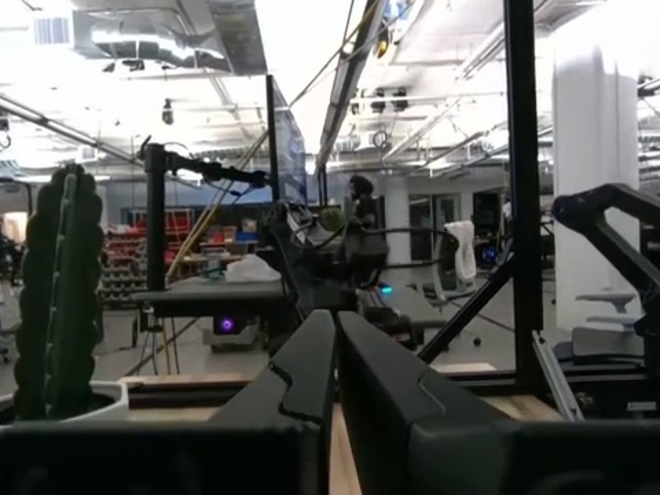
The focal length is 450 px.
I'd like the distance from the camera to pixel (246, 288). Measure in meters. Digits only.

1.20

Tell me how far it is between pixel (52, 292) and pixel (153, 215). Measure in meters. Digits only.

0.81

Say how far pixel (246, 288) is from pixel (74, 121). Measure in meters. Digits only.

4.45

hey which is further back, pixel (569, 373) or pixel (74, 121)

pixel (74, 121)

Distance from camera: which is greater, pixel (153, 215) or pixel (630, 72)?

pixel (630, 72)

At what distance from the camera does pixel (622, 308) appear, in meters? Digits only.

2.41

